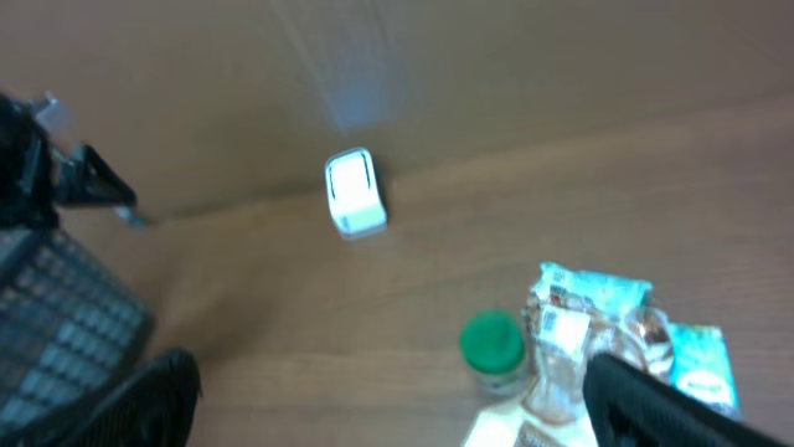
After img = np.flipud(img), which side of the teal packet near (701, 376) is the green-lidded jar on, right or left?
left
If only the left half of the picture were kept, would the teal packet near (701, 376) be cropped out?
yes
